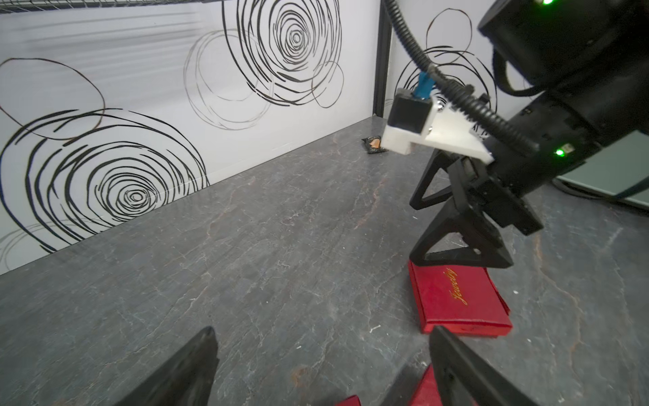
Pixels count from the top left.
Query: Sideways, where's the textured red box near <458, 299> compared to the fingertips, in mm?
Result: For the textured red box near <458, 299>: 151 mm to the right.
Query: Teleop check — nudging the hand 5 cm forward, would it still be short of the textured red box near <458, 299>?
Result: yes
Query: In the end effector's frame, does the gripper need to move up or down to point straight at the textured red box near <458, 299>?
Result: In the tool frame, pointing straight at the textured red box near <458, 299> requires the gripper to move down.
